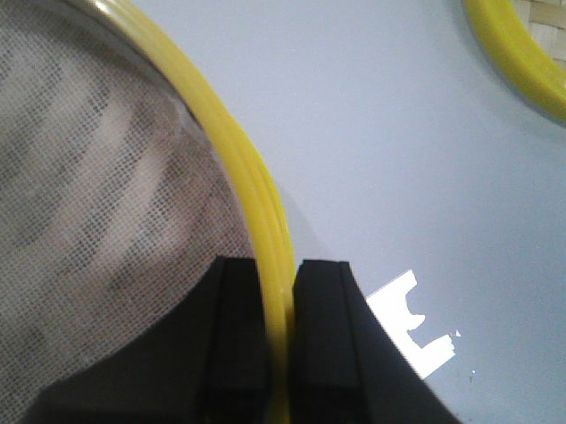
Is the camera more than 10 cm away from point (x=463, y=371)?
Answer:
yes
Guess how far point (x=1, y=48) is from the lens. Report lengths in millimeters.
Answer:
Maybe 136 mm.
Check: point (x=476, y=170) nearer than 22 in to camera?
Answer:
yes
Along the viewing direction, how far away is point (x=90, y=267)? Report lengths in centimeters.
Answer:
15 cm from the camera.
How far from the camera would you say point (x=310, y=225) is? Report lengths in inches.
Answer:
Maybe 10 in.
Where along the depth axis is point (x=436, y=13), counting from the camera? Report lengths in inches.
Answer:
11 in or so.
